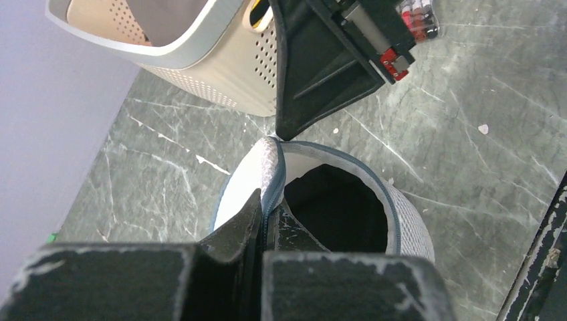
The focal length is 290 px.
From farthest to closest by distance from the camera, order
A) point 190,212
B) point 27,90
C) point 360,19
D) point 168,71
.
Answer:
point 27,90 → point 190,212 → point 168,71 → point 360,19

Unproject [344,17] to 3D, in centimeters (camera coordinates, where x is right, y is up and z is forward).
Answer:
(3.0, 6.9, 13.7)

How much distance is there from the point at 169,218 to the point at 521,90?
0.494 metres

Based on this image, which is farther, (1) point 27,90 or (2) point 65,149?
(2) point 65,149

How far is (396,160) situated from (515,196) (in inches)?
4.48

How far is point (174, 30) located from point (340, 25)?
0.311 m

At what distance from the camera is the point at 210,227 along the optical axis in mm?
427

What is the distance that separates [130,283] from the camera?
1.25 inches

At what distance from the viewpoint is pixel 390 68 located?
0.154m

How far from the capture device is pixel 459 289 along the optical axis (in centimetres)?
27.4

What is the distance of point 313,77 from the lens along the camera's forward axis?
0.177m

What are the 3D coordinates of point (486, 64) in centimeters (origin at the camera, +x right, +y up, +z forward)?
(22.2, 10.6, 31.0)

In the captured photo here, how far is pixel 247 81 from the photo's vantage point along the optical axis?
330 mm

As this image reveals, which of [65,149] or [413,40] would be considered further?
[65,149]

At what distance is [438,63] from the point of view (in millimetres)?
334

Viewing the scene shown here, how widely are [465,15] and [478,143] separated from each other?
0.515 ft

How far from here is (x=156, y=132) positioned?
0.543m

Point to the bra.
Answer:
[337,208]
